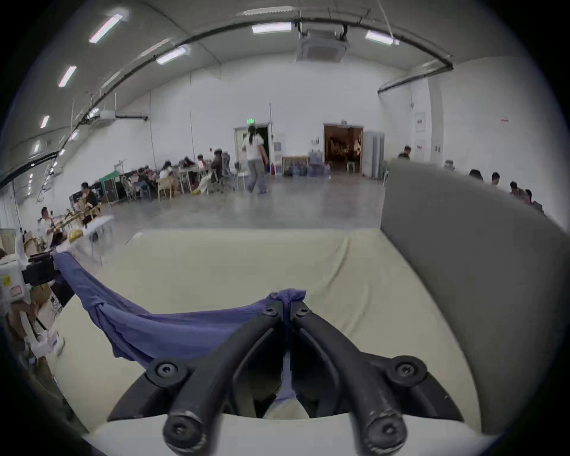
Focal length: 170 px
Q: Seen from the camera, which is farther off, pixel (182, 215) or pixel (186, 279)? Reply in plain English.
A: Pixel (182, 215) sits farther back.
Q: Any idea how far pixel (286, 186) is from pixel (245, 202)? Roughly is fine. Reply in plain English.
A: That's roughly 4 feet.
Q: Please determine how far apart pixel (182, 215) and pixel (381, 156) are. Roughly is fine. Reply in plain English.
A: Approximately 20 feet.
